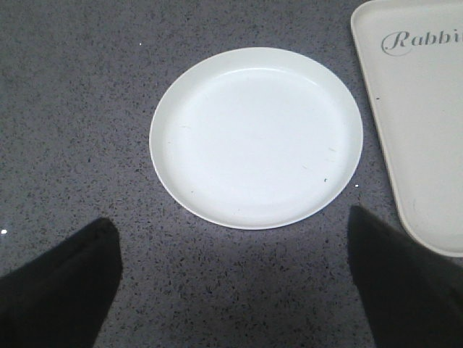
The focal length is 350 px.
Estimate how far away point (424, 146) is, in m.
0.306
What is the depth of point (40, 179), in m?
0.332
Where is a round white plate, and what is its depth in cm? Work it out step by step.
Location: (256, 135)
Endpoints: (150, 138), (362, 138)
Apparent span = 362 − 150 = 212 px
True span ≈ 18.3 cm
Depth = focal length × true span ÷ apparent span = 350 × 18.3 ÷ 212 = 30.2 cm
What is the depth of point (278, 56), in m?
0.350
